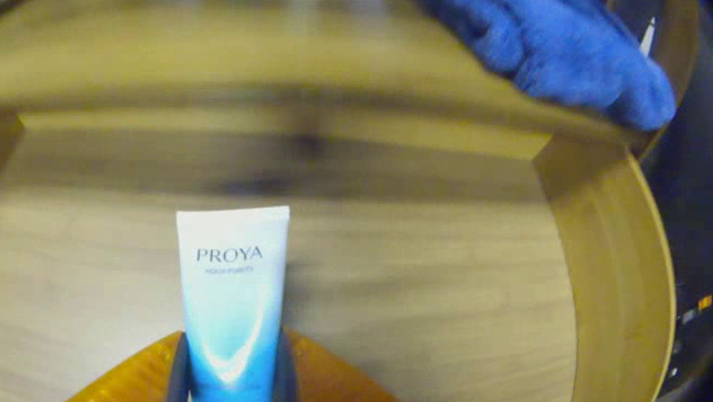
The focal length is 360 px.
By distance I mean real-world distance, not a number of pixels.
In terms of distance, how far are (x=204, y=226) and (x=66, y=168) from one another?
0.202 metres

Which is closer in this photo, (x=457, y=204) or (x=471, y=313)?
(x=471, y=313)

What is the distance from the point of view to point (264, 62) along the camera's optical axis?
16.1 cm

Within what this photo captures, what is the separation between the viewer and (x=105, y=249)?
189 mm

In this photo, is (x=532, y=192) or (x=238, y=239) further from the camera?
(x=532, y=192)

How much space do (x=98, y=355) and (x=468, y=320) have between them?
234mm

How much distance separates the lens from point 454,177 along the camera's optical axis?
0.993 ft

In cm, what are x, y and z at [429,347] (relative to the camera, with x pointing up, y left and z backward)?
(-10.3, -5.3, -21.1)

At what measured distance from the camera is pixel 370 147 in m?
0.296

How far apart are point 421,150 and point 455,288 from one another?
0.138m

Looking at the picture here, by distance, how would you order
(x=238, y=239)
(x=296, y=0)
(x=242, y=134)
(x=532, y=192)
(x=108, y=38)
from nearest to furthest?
(x=238, y=239) < (x=108, y=38) < (x=296, y=0) < (x=242, y=134) < (x=532, y=192)

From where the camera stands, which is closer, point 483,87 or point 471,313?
point 483,87

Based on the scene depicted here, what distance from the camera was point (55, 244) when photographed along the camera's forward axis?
0.585 ft

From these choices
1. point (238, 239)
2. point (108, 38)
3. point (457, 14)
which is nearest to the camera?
point (238, 239)

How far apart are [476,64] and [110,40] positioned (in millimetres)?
222

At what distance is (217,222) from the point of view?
0.378 ft

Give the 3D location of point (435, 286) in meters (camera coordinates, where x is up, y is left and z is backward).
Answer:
(-0.064, -0.056, -0.236)

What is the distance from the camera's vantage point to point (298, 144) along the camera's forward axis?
0.280 metres

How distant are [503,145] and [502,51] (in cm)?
16.9

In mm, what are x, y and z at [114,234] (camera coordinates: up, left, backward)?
(-26, 156, -197)

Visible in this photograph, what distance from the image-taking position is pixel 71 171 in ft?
0.701

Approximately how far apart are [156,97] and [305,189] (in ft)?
0.452

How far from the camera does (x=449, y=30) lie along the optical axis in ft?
0.770
